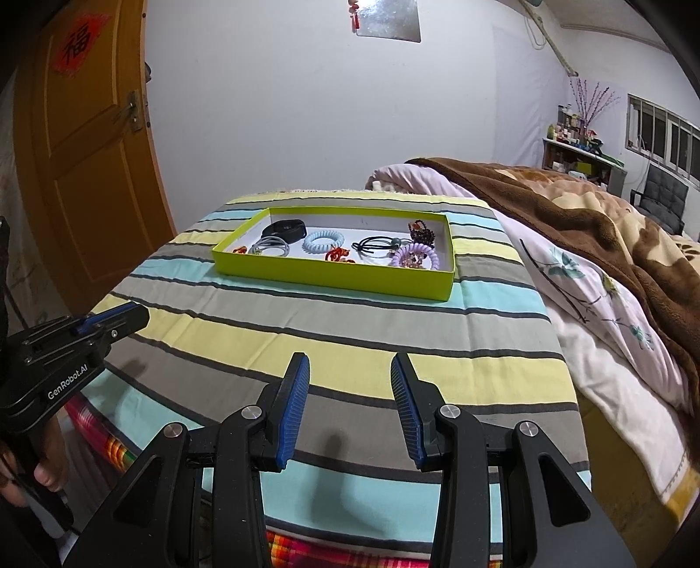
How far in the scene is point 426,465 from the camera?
6.5 centimetres

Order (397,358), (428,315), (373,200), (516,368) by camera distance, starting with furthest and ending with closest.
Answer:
(373,200) → (428,315) → (516,368) → (397,358)

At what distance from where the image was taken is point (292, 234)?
0.36 m

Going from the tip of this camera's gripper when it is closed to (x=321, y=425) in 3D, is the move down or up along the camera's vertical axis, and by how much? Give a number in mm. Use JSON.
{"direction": "down", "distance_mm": 50}

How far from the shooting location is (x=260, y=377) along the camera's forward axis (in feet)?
0.63

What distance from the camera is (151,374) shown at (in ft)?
0.62

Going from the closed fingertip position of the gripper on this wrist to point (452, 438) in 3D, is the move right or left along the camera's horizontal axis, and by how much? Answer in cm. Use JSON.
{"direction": "right", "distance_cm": 3.0}

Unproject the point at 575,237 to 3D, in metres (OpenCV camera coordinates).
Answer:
(0.537, -0.132, 0.455)

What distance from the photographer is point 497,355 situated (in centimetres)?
19.2

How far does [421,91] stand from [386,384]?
163.8 cm

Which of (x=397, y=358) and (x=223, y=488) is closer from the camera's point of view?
(x=223, y=488)

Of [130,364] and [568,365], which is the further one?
[568,365]

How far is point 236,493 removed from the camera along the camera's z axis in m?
0.05

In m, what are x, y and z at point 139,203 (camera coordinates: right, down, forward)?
(-0.887, -0.382, 0.844)

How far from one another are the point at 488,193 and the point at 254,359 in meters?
0.69

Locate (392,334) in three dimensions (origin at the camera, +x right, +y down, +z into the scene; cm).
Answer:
(3.8, 3.4, 22.5)

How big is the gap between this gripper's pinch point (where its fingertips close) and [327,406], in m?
0.06

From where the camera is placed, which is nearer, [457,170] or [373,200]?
[373,200]

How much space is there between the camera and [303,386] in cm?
10.8

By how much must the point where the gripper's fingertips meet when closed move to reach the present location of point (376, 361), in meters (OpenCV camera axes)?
(0.021, 0.016, 0.073)

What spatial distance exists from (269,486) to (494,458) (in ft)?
0.42

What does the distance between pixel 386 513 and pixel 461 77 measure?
6.371 feet

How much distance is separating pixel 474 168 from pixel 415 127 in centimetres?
85.4

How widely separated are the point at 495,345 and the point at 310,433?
6.36 inches

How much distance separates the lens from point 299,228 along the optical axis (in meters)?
0.36

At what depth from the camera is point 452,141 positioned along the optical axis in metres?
1.42

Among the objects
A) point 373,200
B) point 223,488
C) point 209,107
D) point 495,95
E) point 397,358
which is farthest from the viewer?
point 495,95
